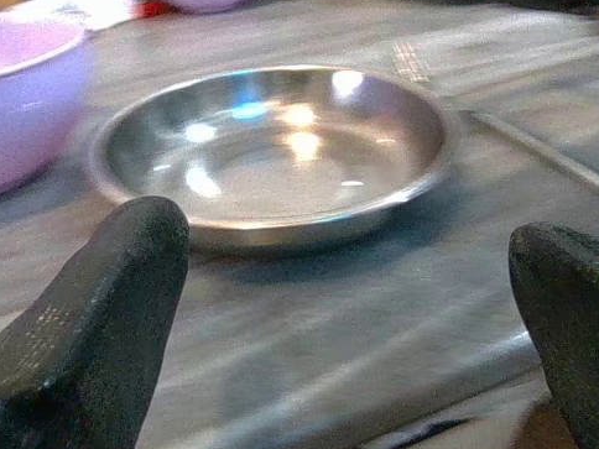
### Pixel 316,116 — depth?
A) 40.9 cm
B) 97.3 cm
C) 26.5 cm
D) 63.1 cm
C

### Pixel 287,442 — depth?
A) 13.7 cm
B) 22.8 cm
A

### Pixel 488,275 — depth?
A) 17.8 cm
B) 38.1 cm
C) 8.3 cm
A

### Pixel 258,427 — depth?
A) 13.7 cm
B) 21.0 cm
A

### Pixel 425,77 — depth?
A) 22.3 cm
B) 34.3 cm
B

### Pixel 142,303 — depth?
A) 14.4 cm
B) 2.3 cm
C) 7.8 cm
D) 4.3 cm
C

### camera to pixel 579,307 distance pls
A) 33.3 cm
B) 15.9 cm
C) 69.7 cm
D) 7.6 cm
D

